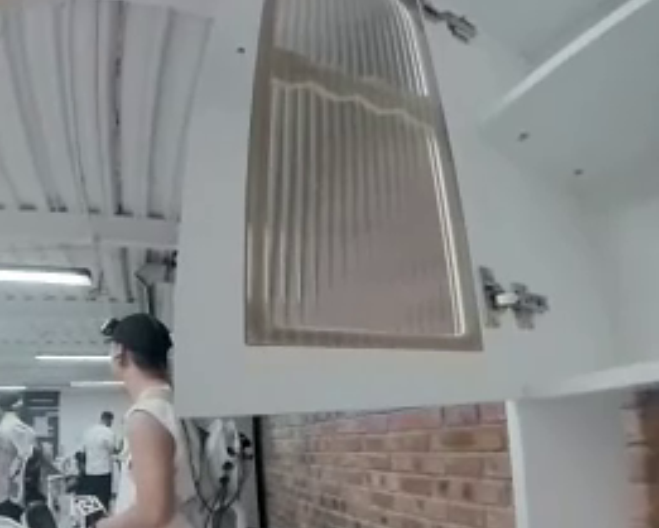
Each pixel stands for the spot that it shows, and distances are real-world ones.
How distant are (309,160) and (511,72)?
44.6 cm

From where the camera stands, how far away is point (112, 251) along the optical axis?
3.362 meters

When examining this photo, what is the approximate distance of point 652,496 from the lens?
0.369m

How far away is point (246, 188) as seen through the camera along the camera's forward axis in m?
0.303

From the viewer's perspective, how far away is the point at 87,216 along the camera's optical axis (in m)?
2.810

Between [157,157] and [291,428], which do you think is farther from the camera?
[157,157]

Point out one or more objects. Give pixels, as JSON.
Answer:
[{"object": "person", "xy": [152, 473]}]

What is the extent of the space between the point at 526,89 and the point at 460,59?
16.6 cm

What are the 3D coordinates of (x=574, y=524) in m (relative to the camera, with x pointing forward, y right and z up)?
(0.298, 0.267, -0.268)

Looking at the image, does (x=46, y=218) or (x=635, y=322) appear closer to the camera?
(x=635, y=322)

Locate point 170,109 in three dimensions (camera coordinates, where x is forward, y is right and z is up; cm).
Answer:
(209.1, -85.2, 85.7)

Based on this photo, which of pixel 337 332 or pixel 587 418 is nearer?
pixel 337 332

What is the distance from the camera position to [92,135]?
216.9 centimetres

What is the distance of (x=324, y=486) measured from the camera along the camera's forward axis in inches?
52.18

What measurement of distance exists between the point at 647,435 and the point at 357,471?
93.6cm

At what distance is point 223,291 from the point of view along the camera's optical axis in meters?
0.261

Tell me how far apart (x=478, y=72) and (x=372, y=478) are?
106.7cm

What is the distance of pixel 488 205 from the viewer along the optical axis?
40.9cm
